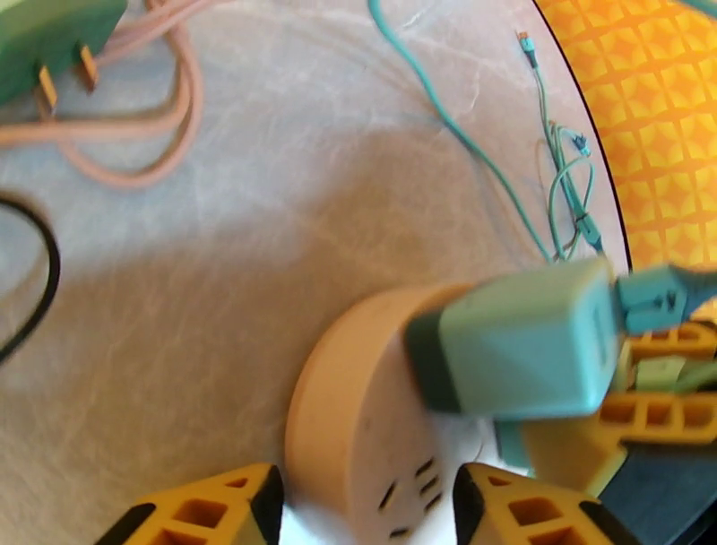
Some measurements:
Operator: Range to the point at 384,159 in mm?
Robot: 137
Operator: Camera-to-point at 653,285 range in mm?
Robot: 70
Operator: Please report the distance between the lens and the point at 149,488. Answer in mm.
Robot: 75
